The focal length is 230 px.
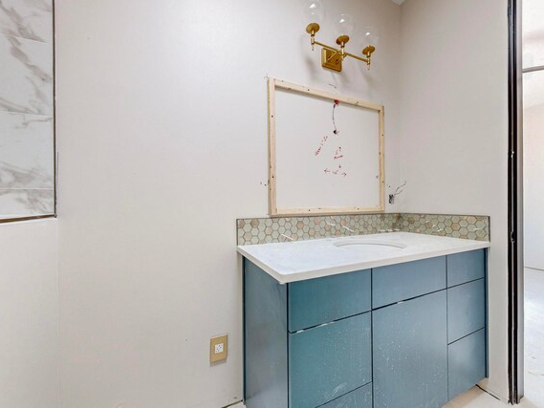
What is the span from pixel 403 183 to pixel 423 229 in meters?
0.38

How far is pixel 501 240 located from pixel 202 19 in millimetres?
1994

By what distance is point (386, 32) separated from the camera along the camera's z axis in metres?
1.78

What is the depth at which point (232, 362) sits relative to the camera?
1.27 m

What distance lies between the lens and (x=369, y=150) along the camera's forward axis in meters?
1.69

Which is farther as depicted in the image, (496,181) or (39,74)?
(496,181)

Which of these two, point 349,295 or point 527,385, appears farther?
point 527,385

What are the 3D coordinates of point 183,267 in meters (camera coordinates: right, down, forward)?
(-0.44, 0.32, 1.18)

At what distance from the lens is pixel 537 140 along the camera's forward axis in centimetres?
317

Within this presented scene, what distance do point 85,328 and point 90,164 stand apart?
2.31 ft

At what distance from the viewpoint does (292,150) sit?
142 centimetres

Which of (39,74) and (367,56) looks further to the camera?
(367,56)

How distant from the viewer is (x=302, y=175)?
1.45 metres

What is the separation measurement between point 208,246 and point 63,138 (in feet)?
2.53

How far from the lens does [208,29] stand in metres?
1.23

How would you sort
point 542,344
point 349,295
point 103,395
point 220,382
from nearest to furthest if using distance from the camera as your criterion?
point 349,295, point 103,395, point 220,382, point 542,344

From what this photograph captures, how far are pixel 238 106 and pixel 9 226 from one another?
1.03m

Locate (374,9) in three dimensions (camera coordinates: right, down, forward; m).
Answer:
(0.76, -1.45, 1.71)

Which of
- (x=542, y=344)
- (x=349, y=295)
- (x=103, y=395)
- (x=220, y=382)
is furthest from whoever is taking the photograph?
(x=542, y=344)

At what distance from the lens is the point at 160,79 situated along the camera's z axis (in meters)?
1.14

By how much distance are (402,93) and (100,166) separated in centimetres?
207

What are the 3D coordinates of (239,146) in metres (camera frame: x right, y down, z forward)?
(-0.18, -0.32, 1.29)

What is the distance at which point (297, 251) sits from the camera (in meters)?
1.13
